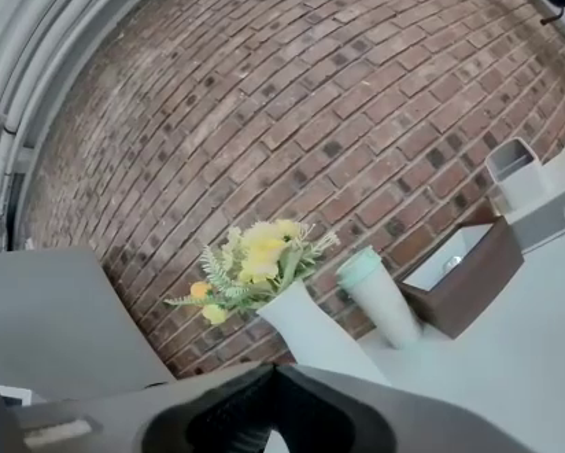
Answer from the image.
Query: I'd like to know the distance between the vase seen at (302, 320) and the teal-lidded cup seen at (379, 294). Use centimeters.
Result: roughly 16.4cm
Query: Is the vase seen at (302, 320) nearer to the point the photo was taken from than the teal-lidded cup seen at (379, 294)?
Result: yep
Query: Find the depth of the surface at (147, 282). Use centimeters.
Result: roughly 60.8cm
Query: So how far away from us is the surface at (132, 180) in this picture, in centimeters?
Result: roughly 63.2cm
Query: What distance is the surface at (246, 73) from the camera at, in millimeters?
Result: roughly 559mm
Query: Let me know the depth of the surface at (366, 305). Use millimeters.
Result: roughly 340mm
